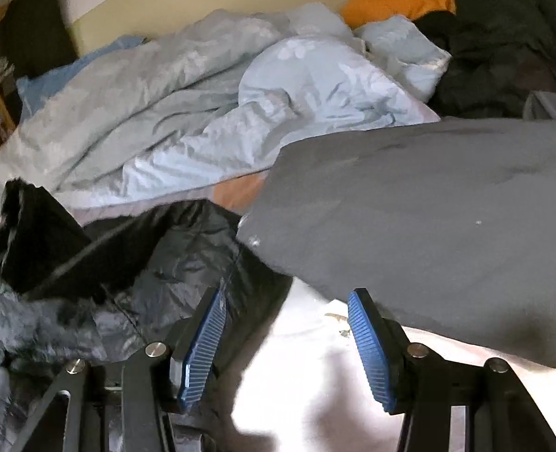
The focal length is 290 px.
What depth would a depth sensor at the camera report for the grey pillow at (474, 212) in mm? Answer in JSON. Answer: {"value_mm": 115}
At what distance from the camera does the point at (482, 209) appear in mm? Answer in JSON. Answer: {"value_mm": 114}
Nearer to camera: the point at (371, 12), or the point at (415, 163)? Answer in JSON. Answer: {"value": "point at (415, 163)"}
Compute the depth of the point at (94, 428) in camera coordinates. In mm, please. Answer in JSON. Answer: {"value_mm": 50}
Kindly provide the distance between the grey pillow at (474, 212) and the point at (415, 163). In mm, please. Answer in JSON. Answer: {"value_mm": 52}
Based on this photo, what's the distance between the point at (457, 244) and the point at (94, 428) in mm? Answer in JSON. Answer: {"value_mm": 153}
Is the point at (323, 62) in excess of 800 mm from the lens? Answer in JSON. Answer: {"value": false}
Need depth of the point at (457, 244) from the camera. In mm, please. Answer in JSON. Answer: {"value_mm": 114}
